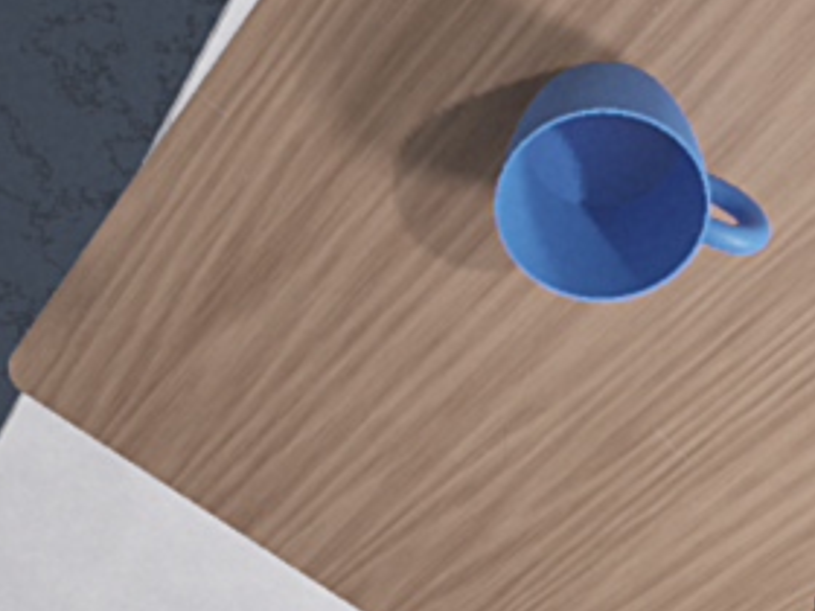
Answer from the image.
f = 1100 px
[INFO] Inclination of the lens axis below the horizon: 58°
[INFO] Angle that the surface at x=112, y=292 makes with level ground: 0°
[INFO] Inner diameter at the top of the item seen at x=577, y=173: 0.069 m
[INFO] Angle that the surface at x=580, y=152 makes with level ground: 0°
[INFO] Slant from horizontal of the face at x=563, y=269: 88°
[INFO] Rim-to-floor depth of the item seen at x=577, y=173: 0.061 m
